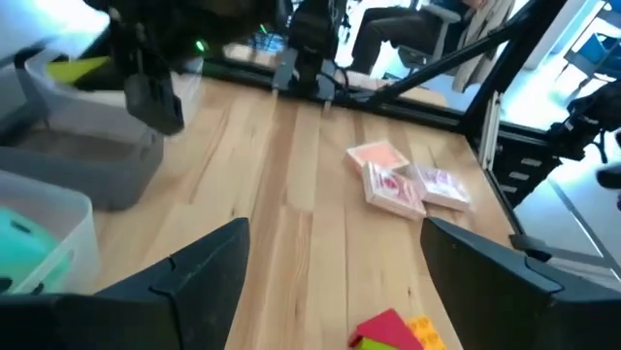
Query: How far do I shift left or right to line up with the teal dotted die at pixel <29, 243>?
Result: 223mm left, approximately.
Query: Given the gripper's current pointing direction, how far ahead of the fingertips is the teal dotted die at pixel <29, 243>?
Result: Approx. 105mm.
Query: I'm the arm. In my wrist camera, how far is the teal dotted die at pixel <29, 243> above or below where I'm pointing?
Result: The teal dotted die at pixel <29, 243> is 70mm down.
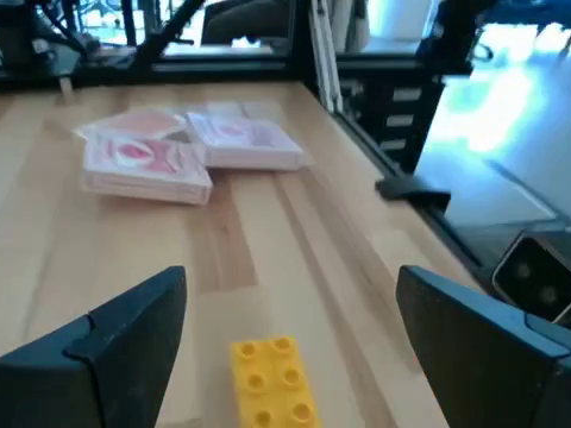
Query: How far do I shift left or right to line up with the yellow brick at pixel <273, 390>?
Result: 6mm left, approximately.
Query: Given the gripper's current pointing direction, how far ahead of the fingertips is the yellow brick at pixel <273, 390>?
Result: Approx. 32mm.
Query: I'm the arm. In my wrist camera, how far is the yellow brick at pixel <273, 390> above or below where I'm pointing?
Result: The yellow brick at pixel <273, 390> is 70mm down.
